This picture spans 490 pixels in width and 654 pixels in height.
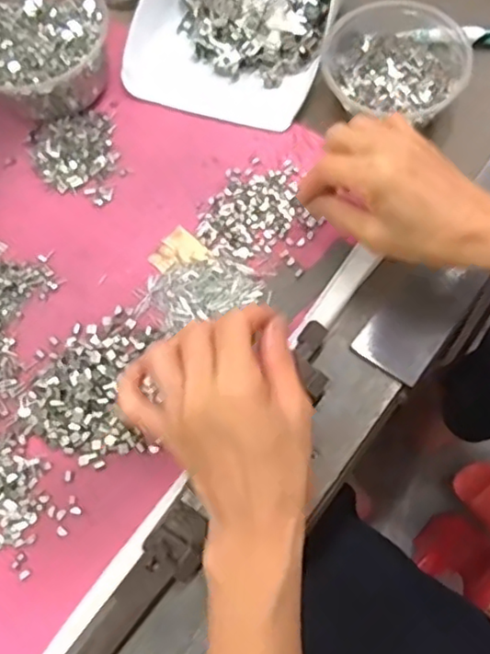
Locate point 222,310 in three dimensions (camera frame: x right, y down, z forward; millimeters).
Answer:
(-15, -12, 441)

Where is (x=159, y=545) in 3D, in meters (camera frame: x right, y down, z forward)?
(-0.049, 0.127, 0.383)

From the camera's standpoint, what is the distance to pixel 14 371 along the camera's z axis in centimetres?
44.2

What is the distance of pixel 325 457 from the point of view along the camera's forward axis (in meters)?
0.416

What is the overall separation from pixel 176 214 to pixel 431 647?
1.385ft

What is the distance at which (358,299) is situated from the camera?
445 millimetres

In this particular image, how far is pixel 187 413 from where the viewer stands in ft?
1.115

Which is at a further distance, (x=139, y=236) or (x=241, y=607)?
(x=139, y=236)

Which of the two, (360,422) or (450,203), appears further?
(360,422)

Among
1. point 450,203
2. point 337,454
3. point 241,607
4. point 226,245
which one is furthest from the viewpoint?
point 226,245

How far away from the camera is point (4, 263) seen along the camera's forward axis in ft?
1.530

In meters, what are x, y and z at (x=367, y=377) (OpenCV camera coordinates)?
(0.082, 0.034, 0.427)

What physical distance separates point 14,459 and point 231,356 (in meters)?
0.172

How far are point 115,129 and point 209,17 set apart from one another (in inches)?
4.63

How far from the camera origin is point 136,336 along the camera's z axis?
0.441m

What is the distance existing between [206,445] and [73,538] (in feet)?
0.412

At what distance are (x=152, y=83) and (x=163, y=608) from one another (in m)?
0.384

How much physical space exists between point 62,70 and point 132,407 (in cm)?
26.5

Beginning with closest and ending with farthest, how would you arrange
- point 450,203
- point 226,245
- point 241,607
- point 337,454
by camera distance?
point 241,607, point 450,203, point 337,454, point 226,245

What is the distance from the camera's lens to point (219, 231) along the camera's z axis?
18.21 inches

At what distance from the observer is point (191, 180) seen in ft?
1.587

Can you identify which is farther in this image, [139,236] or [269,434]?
[139,236]

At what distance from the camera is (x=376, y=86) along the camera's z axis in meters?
0.489
